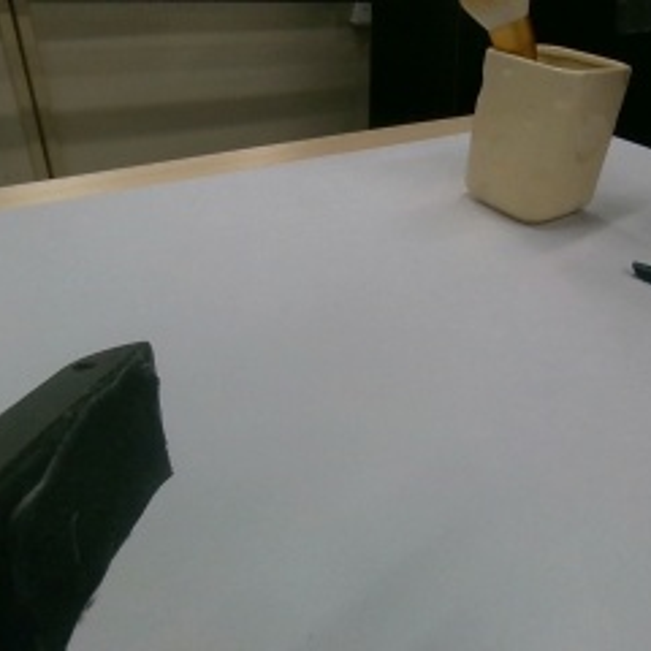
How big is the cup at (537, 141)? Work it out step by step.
Real span ≈ 13.6 cm
Endpoints: (519, 217), (562, 46)
Span in pixels = √((562 − 519)² + (217 − 46)²) = 176 px
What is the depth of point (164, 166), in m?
0.505
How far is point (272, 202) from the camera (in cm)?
42.8
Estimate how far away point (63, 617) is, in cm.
6.9
